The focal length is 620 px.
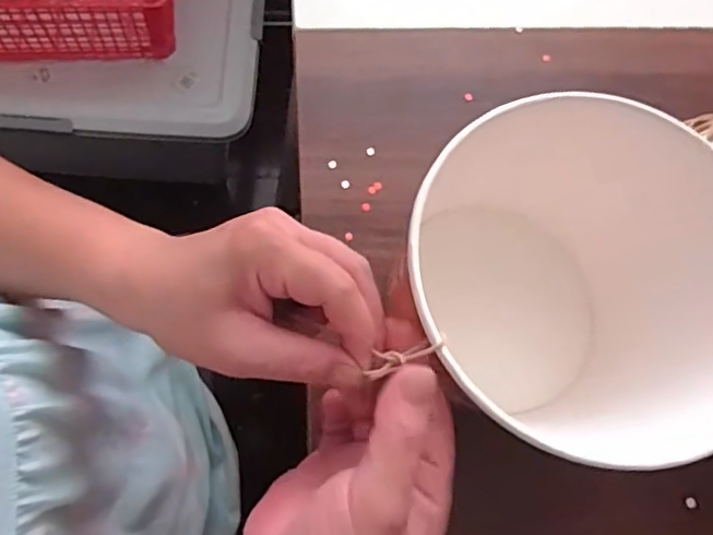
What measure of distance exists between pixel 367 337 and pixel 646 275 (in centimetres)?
16.5

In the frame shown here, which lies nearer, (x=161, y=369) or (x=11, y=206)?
(x=11, y=206)

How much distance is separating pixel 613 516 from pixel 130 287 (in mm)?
311

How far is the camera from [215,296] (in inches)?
10.13

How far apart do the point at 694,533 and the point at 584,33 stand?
33.1 centimetres

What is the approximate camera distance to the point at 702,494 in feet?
1.363

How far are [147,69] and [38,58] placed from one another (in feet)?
0.517

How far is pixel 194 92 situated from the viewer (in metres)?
0.839

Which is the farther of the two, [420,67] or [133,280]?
[420,67]

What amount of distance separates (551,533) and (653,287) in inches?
6.07

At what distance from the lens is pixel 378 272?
40.4 cm

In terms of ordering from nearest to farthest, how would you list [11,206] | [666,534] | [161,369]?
[11,206] → [666,534] → [161,369]

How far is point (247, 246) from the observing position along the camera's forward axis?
0.838ft

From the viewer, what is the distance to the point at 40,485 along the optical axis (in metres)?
0.273

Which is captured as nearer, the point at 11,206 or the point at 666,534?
the point at 11,206

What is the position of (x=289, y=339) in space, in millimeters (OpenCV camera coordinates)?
(-30, 29, 266)

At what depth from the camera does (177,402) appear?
1.692ft

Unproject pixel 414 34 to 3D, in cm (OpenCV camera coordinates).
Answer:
(4.0, -17.3, 44.9)

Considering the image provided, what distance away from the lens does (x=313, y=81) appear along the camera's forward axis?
42.8cm

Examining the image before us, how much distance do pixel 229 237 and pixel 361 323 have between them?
0.067 meters

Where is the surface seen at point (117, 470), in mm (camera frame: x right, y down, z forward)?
(-147, 122, 372)

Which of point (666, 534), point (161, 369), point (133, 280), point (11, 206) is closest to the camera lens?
point (133, 280)

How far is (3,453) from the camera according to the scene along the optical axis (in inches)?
9.75
